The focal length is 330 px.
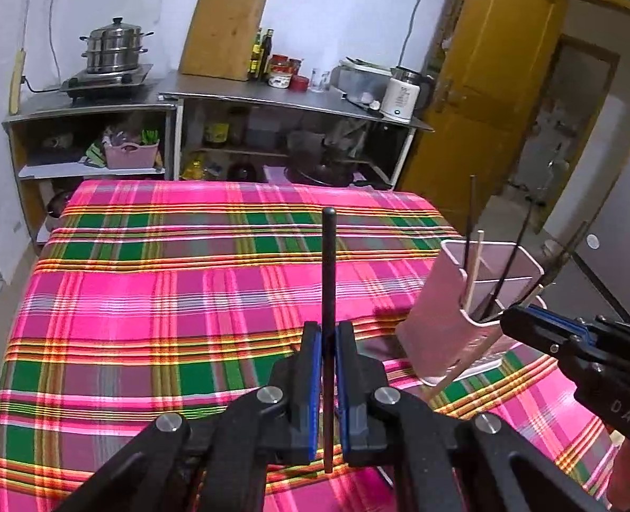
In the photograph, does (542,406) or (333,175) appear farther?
(333,175)

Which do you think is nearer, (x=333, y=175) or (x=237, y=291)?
(x=237, y=291)

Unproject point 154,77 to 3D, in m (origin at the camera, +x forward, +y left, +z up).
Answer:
(1.257, 0.784, 0.851)

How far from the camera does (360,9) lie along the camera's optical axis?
130.9 cm

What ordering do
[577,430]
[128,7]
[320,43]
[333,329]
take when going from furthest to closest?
[320,43]
[128,7]
[577,430]
[333,329]

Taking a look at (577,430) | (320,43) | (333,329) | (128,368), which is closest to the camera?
(333,329)

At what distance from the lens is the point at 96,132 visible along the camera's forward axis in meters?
1.03

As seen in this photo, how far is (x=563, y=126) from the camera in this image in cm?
290.6

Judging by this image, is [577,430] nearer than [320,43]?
Yes

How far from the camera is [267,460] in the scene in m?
0.07

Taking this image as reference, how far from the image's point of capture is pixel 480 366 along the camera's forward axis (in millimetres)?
368

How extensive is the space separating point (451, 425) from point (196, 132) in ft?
5.12

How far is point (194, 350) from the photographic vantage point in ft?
1.04

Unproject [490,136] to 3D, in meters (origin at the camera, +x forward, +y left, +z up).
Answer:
(1.649, -1.046, 0.714)

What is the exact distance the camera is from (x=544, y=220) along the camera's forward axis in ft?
8.66

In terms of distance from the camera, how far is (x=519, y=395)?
34.6cm

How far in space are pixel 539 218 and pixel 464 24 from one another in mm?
2564

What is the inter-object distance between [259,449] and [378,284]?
0.41m

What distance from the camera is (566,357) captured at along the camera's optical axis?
0.401 ft

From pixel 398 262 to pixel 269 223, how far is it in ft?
0.72

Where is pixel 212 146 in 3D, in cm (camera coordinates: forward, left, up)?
(144.8, 49.9, 51.9)

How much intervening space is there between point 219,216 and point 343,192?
0.944ft
